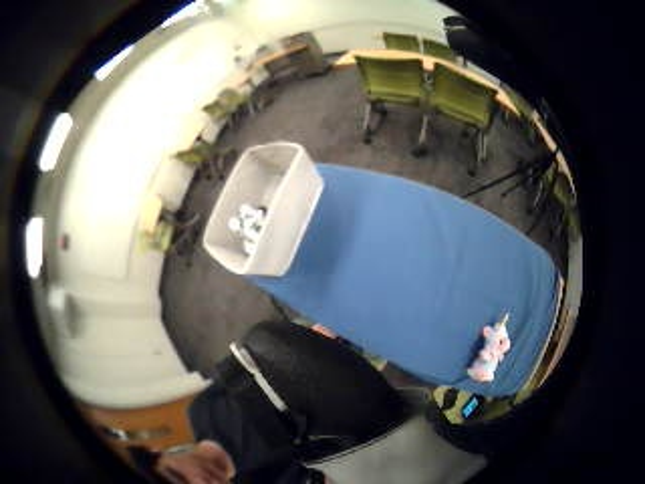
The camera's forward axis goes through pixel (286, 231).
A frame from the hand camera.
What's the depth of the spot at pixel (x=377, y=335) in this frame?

Approx. 12.4 inches.

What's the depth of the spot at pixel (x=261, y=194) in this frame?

Approx. 21.7 inches.

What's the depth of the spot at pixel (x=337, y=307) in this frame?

Approx. 15.1 inches.

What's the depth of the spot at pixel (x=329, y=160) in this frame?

Approx. 50.1 inches.

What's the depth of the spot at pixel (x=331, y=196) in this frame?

Approx. 18.8 inches.

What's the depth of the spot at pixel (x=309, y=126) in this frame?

Approx. 58.7 inches.

